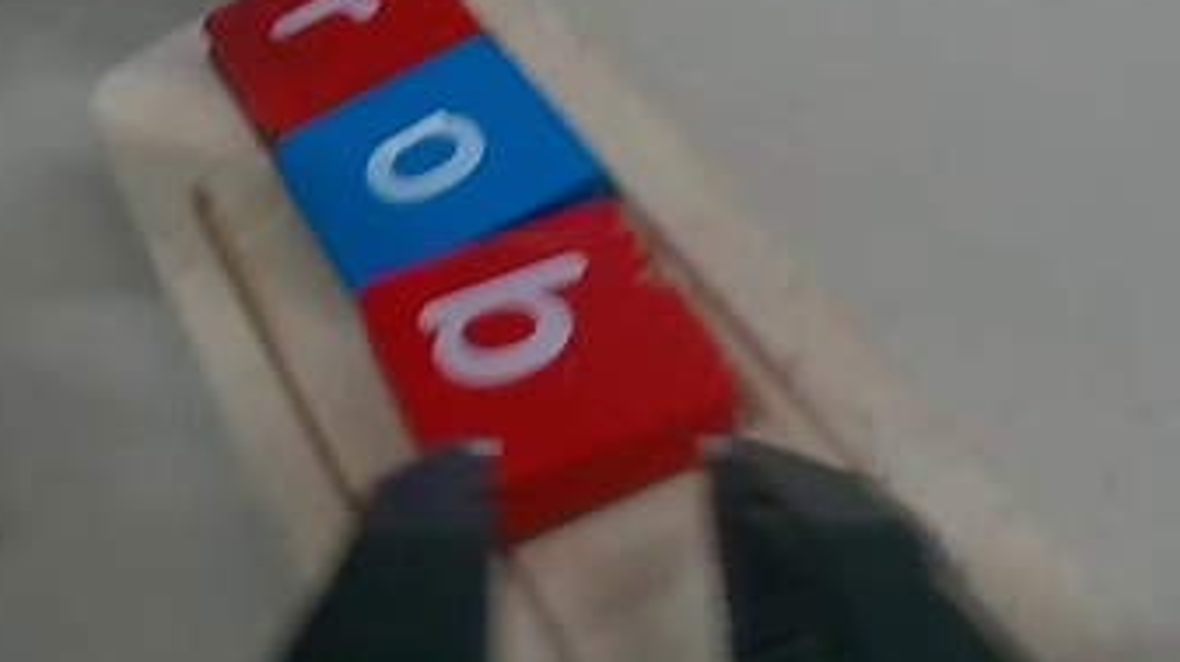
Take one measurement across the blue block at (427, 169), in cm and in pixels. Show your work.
True span ≈ 3.0 cm
Opposite edges: (313, 227), (551, 108)
Span in pixels = √((551 - 313)² + (227 - 108)²) = 266 px
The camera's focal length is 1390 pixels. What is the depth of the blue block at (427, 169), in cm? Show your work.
Depth = focal length · true span / span in pixels = 1390 · 3.0 / 266 = 15.7 cm
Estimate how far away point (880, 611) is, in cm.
7.5
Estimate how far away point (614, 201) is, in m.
0.148
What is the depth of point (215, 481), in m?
0.147
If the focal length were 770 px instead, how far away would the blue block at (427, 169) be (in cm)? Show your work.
Depth = focal length · true span / span in pixels = 770 · 3.0 / 266 = 8.7 cm
